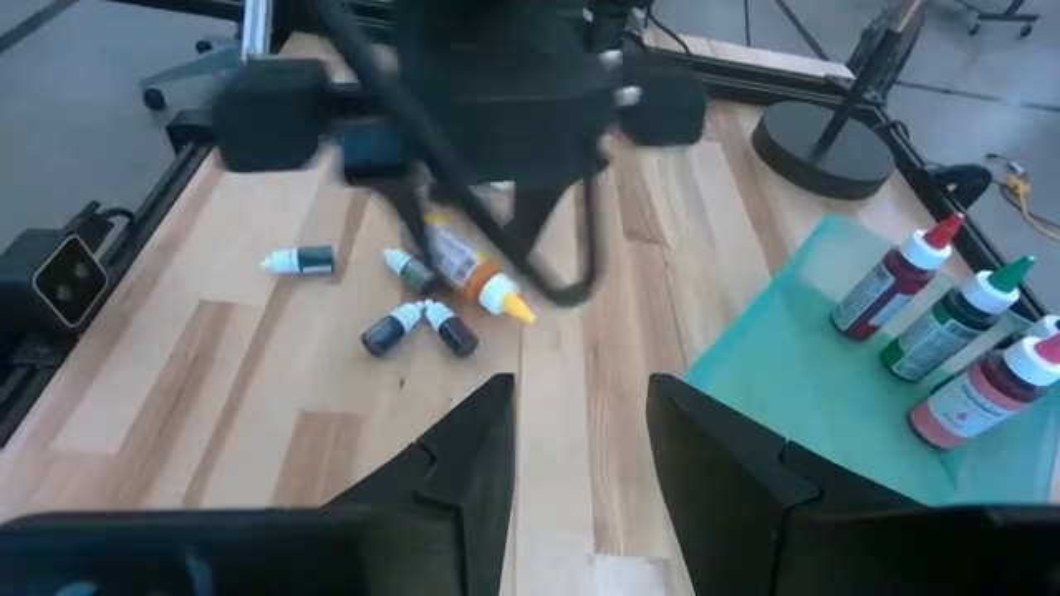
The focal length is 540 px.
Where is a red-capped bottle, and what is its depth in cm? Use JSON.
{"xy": [900, 275], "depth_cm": 38.4}
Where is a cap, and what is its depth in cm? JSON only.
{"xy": [1032, 356], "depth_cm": 31.5}
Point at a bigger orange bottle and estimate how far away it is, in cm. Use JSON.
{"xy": [469, 270], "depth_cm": 37.7}
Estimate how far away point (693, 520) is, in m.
0.084
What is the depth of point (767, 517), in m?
0.062
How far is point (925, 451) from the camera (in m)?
0.377
